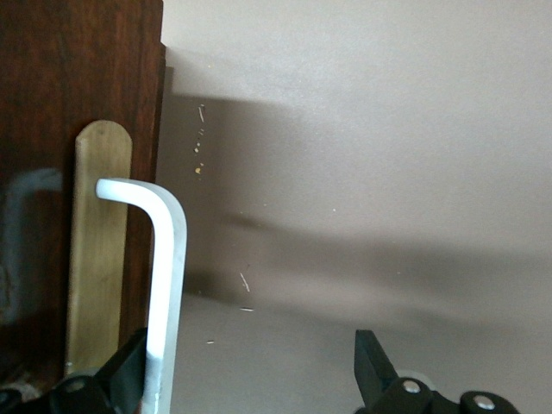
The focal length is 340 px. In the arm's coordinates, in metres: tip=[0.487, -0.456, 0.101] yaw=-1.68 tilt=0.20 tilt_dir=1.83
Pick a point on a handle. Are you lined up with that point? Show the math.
Handle: at (168, 285)
Going straight down, the gripper lands at: (291, 266)
Gap right in the image ~ -0.024 m
Gap up in the image ~ 0.040 m (measured parallel to the ground, though from here the point appears below the landing spot)
Image right, in the arm's axes = (cos(yaw), sin(yaw)) = (cos(-1.68), sin(-1.68)) = (-0.109, -0.994)
Image up, in the arm's axes = (-sin(yaw), cos(yaw)) = (0.994, -0.109)
Move = gap right * image right + gap up * image up = -0.024 * (-0.109, -0.994) + 0.040 * (0.994, -0.109) = (0.042, 0.019) m
Target = tip + move = (0.487, -0.456) + (0.042, 0.019) = (0.529, -0.437) m
Length of the move = sqrt(0.042**2 + 0.019**2) = 0.046 m
Lined up (within 0.02 m)? 0.046 >= 0.02, so no
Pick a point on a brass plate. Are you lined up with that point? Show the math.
Brass plate: at (95, 259)
Going straight down, the gripper lands at: (291, 266)
Gap right in the image ~ -0.065 m
Gap up in the image ~ 0.044 m
Image right, in the arm's axes = (cos(yaw), sin(yaw)) = (cos(-1.68), sin(-1.68)) = (-0.109, -0.994)
Image up, in the arm's axes = (-sin(yaw), cos(yaw)) = (0.994, -0.109)
Move = gap right * image right + gap up * image up = -0.065 * (-0.109, -0.994) + 0.044 * (0.994, -0.109) = (0.051, 0.060) m
Target = tip + move = (0.487, -0.456) + (0.051, 0.060) = (0.538, -0.396) m
Length of the move = sqrt(0.051**2 + 0.060**2) = 0.079 m
Lined up (within 0.02 m)? 0.079 >= 0.02, so no
